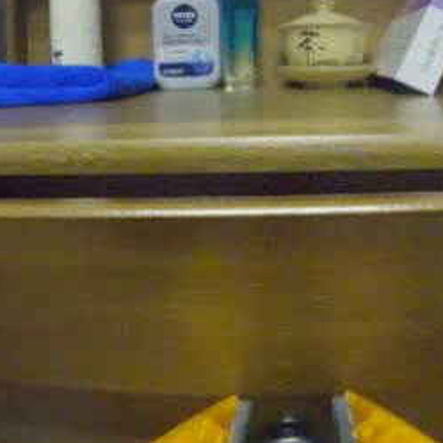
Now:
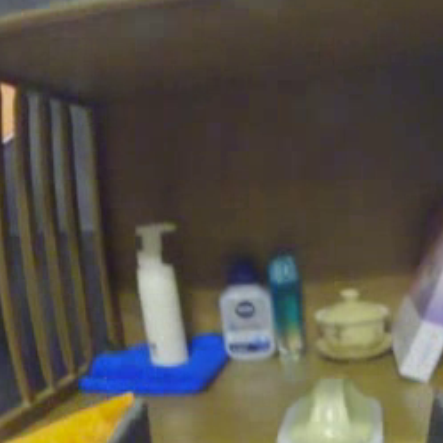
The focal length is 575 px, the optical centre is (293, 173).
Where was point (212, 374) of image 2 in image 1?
[131, 89]
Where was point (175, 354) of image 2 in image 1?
[84, 59]
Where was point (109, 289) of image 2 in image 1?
[14, 13]
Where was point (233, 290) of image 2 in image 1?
out of view
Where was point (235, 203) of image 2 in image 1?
out of view
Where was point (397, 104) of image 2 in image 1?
out of view
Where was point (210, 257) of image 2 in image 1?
out of view
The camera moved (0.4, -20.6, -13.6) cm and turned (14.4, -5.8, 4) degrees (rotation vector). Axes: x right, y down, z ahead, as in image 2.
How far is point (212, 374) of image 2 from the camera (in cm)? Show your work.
Match in image 1: (131, 89)
Lens distortion: too large to triangulate
Depth by eye ~ 58.6 cm
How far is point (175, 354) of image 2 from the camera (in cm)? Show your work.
Match in image 1: (84, 59)
Lens distortion: too large to triangulate
Depth by eye ~ 61.6 cm
